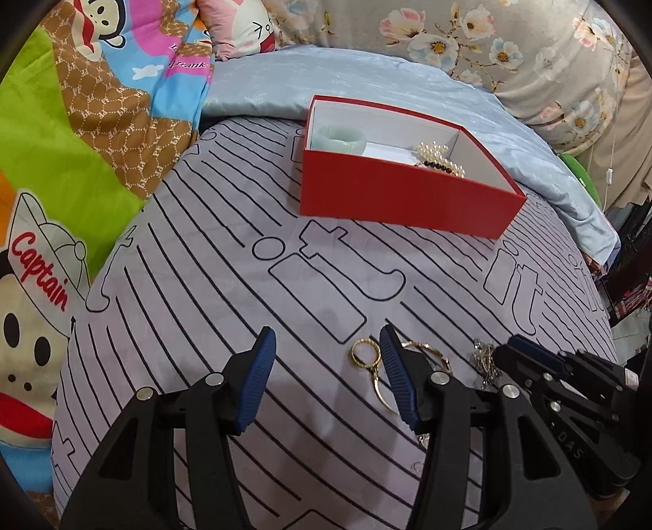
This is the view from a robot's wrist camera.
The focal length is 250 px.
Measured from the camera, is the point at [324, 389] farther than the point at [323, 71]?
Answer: no
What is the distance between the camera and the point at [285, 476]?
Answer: approximately 10.4 cm
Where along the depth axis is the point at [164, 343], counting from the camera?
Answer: approximately 13.7 cm
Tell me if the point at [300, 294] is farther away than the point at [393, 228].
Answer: no
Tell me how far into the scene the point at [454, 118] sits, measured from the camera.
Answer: approximately 42.0 cm
